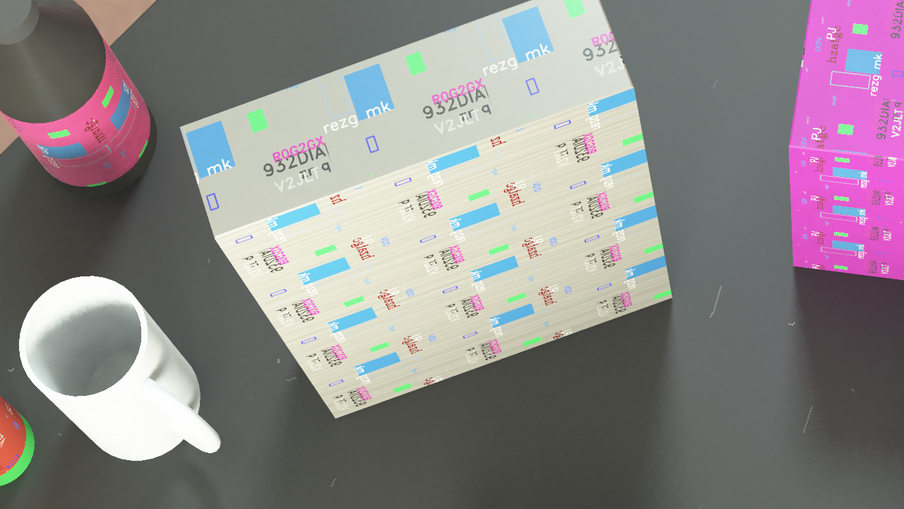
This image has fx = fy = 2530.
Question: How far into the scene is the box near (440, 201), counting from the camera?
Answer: About 1.11 m.

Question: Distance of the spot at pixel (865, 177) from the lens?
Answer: About 1.18 m.

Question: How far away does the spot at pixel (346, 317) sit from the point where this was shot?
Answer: About 1.20 m.

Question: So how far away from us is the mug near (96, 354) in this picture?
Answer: About 1.34 m.

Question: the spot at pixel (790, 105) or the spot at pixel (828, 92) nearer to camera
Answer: The spot at pixel (828, 92).

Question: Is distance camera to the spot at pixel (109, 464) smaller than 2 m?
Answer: Yes.

